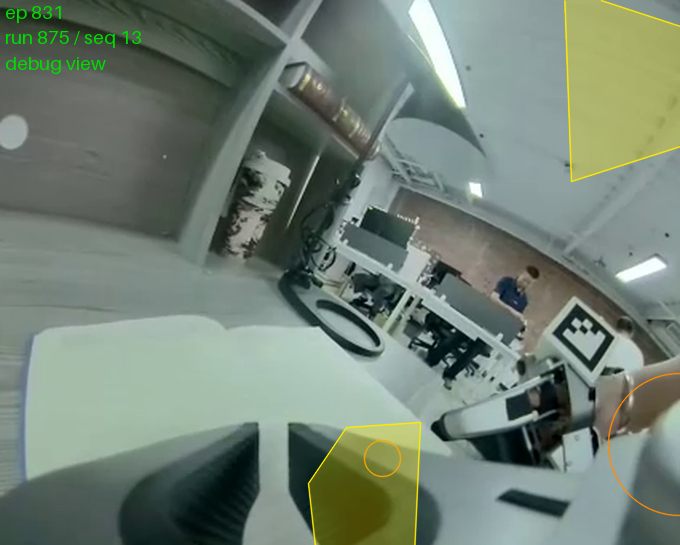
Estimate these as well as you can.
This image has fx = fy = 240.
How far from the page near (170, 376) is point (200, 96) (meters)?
The straight-line distance between point (200, 96) and the page near (170, 376) is 0.418 m.
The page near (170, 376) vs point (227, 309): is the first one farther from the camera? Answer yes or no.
no
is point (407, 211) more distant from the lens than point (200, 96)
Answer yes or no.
yes
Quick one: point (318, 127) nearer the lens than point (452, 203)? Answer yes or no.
yes
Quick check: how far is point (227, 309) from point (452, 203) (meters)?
A string stretched from point (227, 309) to point (452, 203) would measure 5.639 m.
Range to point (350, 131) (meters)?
The camera is separated from point (350, 131) by 0.388 m.
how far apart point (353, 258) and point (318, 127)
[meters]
The actual distance between point (353, 258) and point (318, 127) is close to 2.344 m.
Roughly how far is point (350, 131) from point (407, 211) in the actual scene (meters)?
Going straight from point (350, 131) to point (407, 211) covers 5.701 m.
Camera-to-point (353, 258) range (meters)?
Point (353, 258) has a depth from the camera of 2.705 m.
